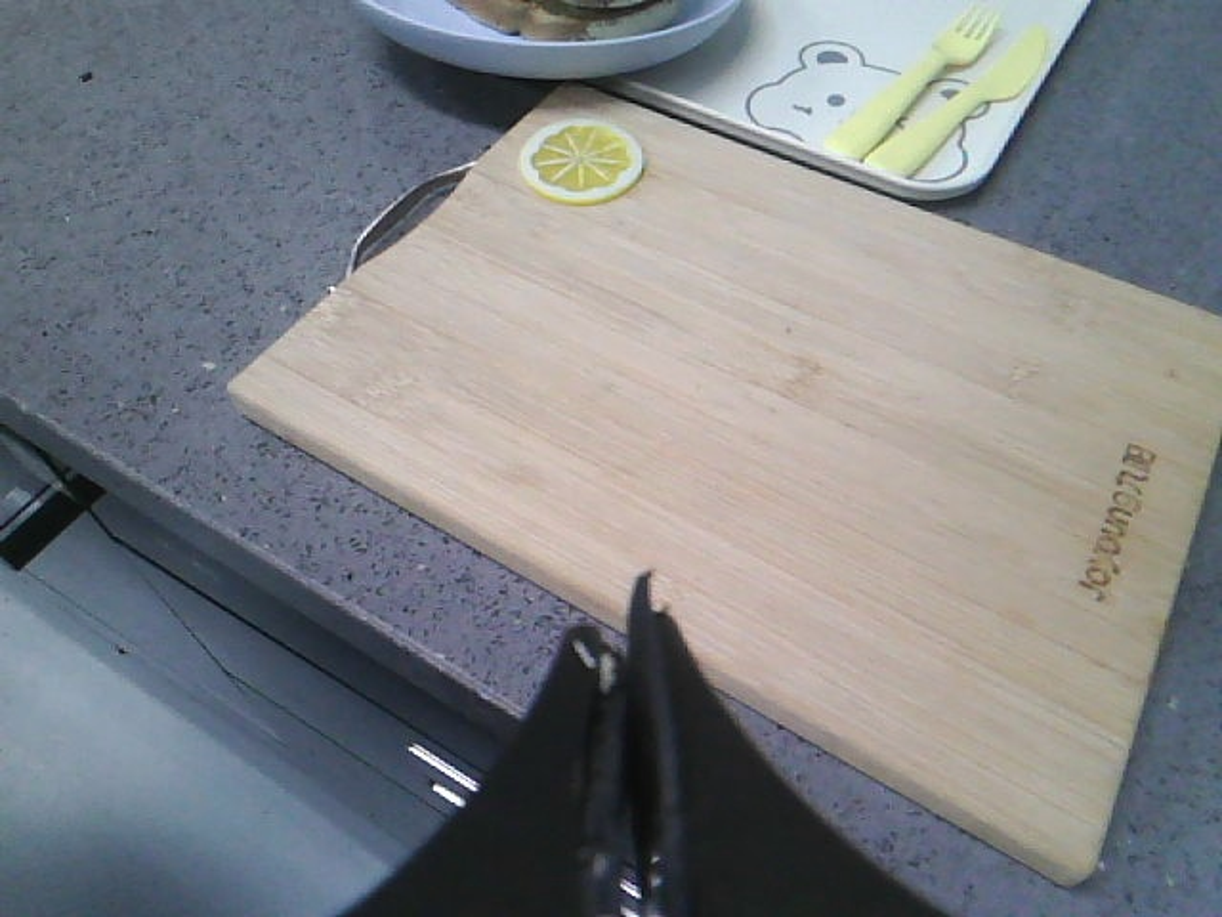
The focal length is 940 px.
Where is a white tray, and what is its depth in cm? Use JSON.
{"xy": [791, 67], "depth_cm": 50.7}
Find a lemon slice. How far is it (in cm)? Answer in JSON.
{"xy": [583, 161], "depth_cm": 43.4}
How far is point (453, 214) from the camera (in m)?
0.42
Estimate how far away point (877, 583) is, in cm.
31.1
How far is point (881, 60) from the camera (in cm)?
51.1
